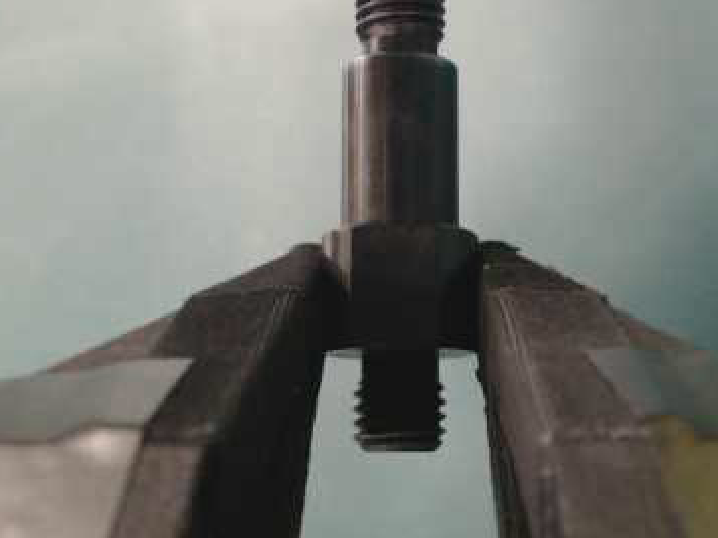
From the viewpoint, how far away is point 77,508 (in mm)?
77

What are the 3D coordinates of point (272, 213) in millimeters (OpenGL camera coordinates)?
(-18, 12, -277)

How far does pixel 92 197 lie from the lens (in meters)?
0.299

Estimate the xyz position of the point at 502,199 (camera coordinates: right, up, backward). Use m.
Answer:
(0.028, 0.014, -0.258)

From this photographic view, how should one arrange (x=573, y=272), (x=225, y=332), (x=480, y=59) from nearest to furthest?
(x=225, y=332), (x=573, y=272), (x=480, y=59)

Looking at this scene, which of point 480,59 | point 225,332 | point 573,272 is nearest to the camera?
point 225,332

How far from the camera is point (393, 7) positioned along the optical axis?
164 mm

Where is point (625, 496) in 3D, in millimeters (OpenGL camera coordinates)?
(16, -14, -79)

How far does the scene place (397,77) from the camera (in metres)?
0.162

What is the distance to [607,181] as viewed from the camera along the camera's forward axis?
9.91 inches

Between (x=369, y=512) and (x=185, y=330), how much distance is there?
11.9 cm

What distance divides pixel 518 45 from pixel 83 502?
0.217 m

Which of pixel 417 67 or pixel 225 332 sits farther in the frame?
pixel 417 67

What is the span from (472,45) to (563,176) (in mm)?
44

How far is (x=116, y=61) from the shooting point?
0.322 meters

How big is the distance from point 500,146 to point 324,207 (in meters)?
0.038

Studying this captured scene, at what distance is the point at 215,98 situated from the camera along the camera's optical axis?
11.93 inches

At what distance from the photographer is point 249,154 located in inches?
11.37

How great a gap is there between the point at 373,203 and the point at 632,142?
10.9 cm

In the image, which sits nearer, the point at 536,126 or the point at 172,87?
the point at 536,126

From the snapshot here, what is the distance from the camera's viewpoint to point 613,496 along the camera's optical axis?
0.258ft

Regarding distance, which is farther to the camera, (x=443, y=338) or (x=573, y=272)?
(x=573, y=272)

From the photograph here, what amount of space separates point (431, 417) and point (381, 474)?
0.077 m
